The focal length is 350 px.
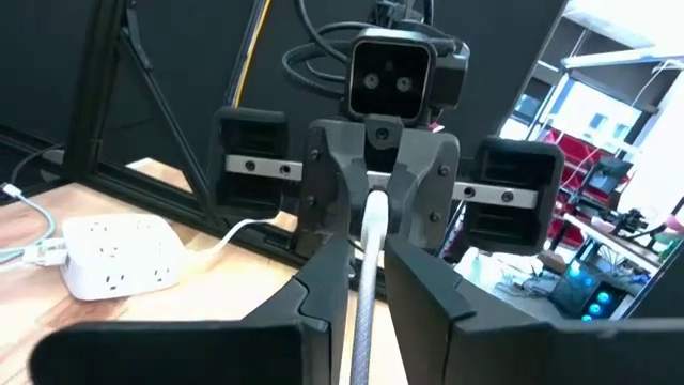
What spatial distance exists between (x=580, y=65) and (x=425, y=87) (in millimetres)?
4077

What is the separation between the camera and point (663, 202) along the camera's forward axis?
121.67 inches

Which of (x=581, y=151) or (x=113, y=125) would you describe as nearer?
(x=113, y=125)

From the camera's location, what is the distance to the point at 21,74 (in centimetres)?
107.5

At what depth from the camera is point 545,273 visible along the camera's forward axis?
361.1cm

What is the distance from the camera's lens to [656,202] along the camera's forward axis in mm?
3126

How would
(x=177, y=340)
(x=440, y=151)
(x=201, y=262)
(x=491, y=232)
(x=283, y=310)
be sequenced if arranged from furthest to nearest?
(x=201, y=262), (x=491, y=232), (x=440, y=151), (x=283, y=310), (x=177, y=340)

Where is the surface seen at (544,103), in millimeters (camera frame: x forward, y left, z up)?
(3535, -2090, 900)

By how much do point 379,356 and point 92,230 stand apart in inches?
14.29

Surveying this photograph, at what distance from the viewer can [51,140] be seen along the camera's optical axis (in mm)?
554

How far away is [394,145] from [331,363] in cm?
14.7

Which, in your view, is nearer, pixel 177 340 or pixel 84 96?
pixel 177 340

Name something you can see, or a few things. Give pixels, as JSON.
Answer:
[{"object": "white cable", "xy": [367, 280]}]

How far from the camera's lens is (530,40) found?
3.680ft

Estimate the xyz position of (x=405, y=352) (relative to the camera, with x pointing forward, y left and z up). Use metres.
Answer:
(0.084, -0.016, -0.039)

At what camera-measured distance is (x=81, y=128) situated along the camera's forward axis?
490 mm

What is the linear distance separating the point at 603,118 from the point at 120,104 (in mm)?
4181

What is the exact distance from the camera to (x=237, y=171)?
0.198 metres
